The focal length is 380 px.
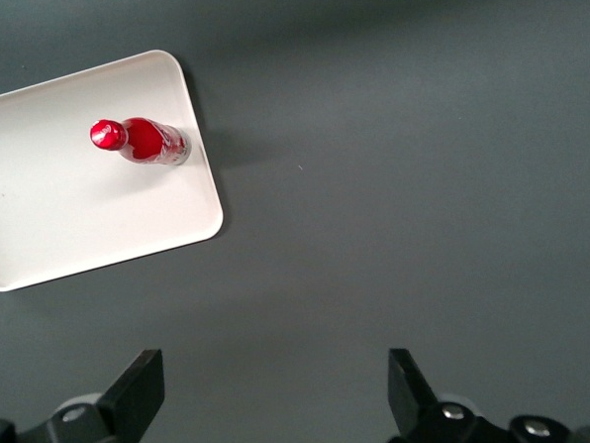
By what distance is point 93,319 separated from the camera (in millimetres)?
570

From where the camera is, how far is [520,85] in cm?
52.6

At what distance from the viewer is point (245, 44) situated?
523mm

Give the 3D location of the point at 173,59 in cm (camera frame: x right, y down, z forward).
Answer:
(-16.5, -22.0, 51.9)

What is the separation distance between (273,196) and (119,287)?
267 mm

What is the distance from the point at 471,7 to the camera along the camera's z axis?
51.5 centimetres

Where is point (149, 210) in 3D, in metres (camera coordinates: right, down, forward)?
(-0.209, -0.016, 0.549)

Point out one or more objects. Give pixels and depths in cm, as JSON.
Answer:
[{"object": "coke bottle", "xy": [142, 140], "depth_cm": 40.3}, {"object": "tray", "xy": [63, 214], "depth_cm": 55.1}]

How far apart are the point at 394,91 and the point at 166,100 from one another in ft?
1.040

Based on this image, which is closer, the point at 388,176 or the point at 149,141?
the point at 149,141

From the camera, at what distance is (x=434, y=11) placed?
20.32 inches

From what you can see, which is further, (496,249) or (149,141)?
(496,249)

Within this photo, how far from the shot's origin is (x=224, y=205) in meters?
0.548

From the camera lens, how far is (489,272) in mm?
556

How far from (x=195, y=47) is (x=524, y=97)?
18.15 inches

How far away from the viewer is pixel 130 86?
53.0 cm

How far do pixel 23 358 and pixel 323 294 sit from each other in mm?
469
